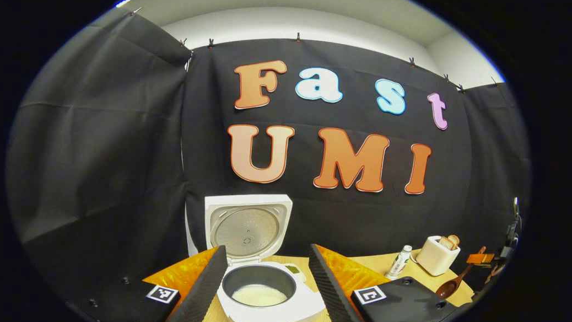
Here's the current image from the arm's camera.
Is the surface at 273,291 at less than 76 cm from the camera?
Yep

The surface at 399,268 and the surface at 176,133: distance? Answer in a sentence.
A straight line from the surface at 399,268 to the surface at 176,133 would be 122.0 cm long.

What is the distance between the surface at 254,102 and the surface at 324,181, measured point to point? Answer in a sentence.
Between the surface at 254,102 and the surface at 324,181, the distance is 53.4 cm.

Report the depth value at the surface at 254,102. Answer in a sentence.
The surface at 254,102 lies at roughly 80.3 cm from the camera.

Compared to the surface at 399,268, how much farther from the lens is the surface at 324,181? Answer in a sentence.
How much farther the surface at 324,181 is than the surface at 399,268 from the camera: 34.5 cm.

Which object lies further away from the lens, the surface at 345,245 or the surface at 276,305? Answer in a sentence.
From the camera's viewpoint, the farther of the surface at 345,245 and the surface at 276,305 is the surface at 345,245.

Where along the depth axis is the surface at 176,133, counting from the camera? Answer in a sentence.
The distance from the camera to the surface at 176,133 is 76.6 cm.

